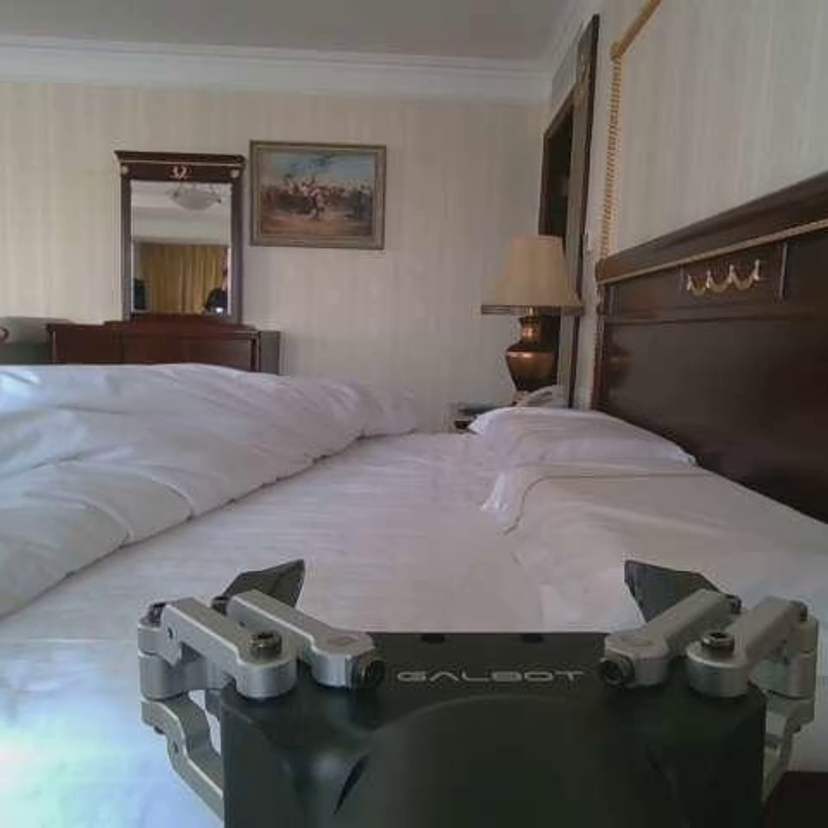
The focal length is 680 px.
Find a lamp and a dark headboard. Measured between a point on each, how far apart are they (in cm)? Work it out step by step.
Lamp: at (535, 292), depth ≈ 273.4 cm
Dark headboard: at (804, 335), depth ≈ 112.8 cm
Gap in the image plane ≈ 42.8 cm
Depth gap = 273.4 − 112.8 = 160.6 cm
Straight-line distance = √(gap in the image plane² + depth gap²) = √(42.8² + 160.6²) = 166.2 cm
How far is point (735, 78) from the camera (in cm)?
150.7
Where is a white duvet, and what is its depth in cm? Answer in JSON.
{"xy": [30, 470], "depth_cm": 90.9}
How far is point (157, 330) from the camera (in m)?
3.649
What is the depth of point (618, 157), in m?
2.430
